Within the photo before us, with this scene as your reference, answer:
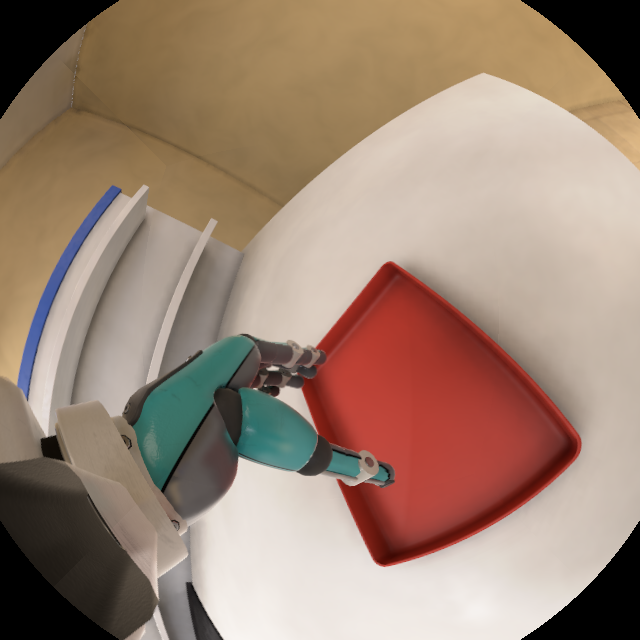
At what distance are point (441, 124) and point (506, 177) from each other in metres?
0.20

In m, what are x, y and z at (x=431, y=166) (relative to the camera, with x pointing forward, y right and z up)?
(0.231, 0.150, 0.206)

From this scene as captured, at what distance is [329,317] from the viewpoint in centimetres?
28.5

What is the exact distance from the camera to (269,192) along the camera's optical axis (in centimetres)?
204.6

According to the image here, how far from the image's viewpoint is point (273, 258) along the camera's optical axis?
1.759ft

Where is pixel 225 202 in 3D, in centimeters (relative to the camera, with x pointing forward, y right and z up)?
(176.0, -86.1, 107.1)

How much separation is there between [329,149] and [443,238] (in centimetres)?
192.1

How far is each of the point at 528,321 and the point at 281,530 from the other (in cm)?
34.2

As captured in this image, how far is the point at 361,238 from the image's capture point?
0.29 metres

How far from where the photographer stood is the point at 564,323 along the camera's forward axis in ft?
0.29

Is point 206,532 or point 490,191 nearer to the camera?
point 490,191

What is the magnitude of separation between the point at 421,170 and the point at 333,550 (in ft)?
1.52

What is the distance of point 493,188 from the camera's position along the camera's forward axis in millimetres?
155

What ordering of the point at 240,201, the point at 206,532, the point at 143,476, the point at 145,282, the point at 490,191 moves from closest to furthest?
the point at 143,476, the point at 490,191, the point at 206,532, the point at 145,282, the point at 240,201

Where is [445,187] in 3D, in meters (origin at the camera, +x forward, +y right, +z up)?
(0.205, 0.146, 0.154)

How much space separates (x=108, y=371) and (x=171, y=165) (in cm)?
197.6

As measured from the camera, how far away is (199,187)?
5.234ft

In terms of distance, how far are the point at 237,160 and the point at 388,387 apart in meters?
2.32

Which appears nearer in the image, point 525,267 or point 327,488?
point 525,267

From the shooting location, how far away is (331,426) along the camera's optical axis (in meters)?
0.21

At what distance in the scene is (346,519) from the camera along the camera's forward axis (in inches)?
6.07

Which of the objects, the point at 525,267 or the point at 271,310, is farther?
the point at 271,310

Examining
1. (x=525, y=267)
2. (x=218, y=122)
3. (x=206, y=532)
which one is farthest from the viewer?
(x=218, y=122)
